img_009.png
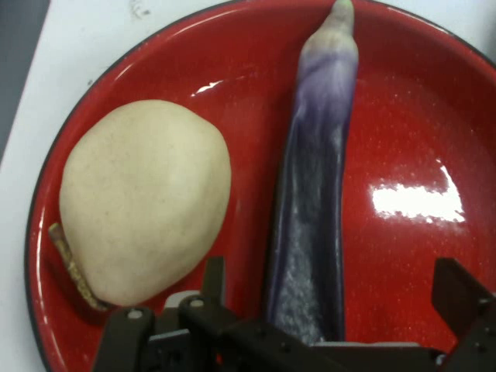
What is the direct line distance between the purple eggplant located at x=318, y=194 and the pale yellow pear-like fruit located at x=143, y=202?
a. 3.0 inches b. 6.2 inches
a. 3.0 inches
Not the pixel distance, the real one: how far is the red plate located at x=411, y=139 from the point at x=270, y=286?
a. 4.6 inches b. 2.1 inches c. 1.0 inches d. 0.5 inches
a. 4.6 inches
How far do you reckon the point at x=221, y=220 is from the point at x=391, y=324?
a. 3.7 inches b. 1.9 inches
a. 3.7 inches
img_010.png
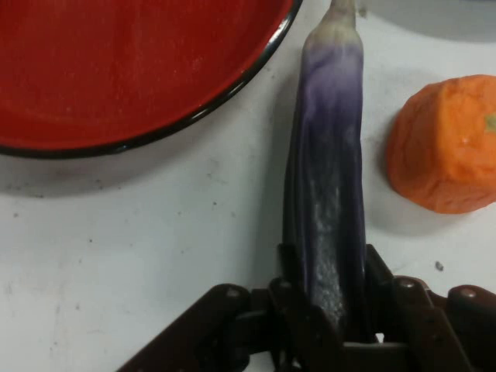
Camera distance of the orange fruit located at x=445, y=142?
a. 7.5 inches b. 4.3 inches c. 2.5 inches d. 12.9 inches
a. 7.5 inches
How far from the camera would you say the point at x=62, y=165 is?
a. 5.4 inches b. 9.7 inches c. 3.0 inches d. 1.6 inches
b. 9.7 inches
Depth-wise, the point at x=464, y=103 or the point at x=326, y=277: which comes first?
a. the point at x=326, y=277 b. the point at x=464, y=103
a. the point at x=326, y=277
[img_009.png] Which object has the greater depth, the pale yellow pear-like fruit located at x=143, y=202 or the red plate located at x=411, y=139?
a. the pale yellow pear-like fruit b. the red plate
b. the red plate
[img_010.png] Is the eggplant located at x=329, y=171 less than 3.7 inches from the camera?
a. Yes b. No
b. No
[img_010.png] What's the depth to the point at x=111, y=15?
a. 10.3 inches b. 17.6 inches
a. 10.3 inches
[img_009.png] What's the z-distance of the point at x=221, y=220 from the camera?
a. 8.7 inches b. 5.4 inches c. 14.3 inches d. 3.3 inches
a. 8.7 inches
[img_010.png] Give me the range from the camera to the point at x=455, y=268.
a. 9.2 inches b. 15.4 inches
a. 9.2 inches
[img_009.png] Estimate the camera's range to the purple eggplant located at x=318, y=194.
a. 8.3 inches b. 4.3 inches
a. 8.3 inches
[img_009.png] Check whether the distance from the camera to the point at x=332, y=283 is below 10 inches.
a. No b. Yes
b. Yes
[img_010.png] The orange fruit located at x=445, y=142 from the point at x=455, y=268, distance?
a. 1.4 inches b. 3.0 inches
b. 3.0 inches
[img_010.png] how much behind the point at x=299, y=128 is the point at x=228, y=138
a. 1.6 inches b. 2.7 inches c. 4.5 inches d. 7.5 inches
b. 2.7 inches
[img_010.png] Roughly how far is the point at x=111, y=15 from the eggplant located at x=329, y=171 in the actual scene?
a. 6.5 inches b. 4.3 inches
a. 6.5 inches
